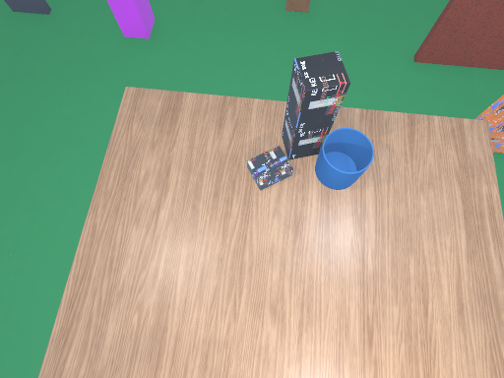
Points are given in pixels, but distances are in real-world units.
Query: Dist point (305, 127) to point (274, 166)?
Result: 115 mm
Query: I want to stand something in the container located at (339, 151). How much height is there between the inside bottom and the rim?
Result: 91 mm
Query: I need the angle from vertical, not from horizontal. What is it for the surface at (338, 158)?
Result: 90 deg
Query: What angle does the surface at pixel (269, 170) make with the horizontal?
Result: 0 deg
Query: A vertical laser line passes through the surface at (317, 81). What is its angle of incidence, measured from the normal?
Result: 0 deg
